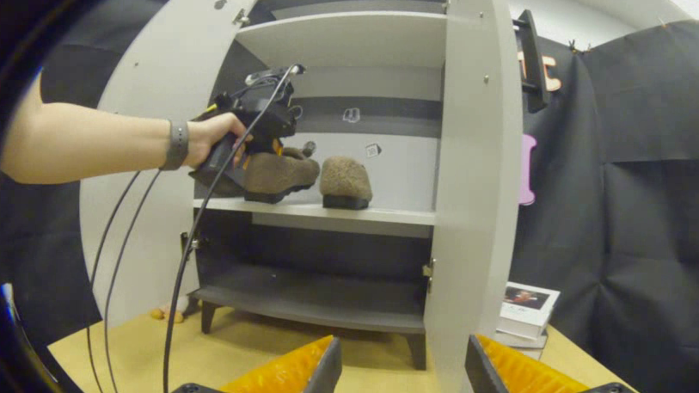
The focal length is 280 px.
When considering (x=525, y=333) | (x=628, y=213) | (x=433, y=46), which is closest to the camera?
(x=525, y=333)

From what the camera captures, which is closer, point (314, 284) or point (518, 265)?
point (314, 284)

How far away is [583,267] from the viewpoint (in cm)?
77.2

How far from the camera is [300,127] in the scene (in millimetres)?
742

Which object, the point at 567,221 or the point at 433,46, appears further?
the point at 567,221

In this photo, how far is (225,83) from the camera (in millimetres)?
546

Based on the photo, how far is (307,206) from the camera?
0.435 m

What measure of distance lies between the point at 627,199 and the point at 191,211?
1.377 meters

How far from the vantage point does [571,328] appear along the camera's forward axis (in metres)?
0.765

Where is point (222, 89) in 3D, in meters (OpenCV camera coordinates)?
(-0.299, -0.283, 0.539)

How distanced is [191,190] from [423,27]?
59.6cm

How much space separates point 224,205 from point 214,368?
0.340 meters

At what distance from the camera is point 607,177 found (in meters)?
0.743

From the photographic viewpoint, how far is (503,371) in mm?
81

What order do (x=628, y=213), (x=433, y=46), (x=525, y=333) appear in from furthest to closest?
(x=628, y=213) → (x=433, y=46) → (x=525, y=333)

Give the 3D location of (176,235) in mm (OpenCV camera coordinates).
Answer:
(-332, 67, 443)

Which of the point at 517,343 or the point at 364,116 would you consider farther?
the point at 364,116

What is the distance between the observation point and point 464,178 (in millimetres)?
240

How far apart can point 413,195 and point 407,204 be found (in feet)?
0.094

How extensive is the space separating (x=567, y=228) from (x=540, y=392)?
1065 mm

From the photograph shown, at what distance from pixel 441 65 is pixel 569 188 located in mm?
713

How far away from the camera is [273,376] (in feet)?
0.304

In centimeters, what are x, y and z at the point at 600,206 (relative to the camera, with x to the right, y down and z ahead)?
(98.0, 0.5, 75.9)
